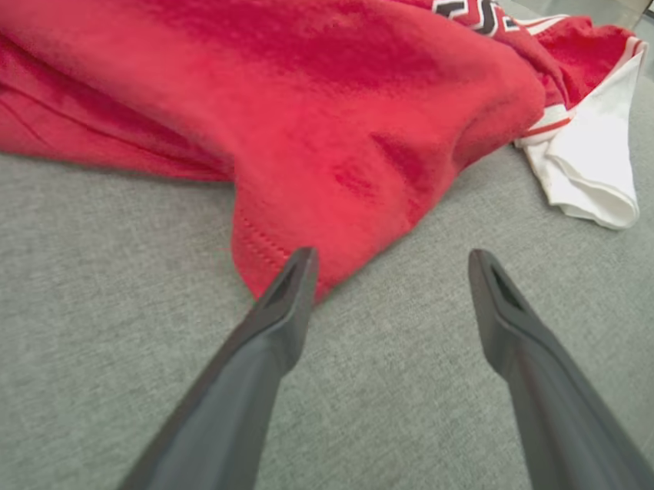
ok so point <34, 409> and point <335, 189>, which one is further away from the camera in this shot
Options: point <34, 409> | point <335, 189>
point <335, 189>

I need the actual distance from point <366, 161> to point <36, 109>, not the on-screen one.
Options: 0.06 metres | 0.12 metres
0.12 metres

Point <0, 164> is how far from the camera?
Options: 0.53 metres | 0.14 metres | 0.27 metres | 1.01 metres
0.14 metres

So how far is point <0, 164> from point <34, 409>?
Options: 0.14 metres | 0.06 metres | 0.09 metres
0.09 metres

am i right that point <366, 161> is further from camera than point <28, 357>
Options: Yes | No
Yes

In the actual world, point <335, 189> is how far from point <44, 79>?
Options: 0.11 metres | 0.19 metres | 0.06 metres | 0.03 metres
0.11 metres

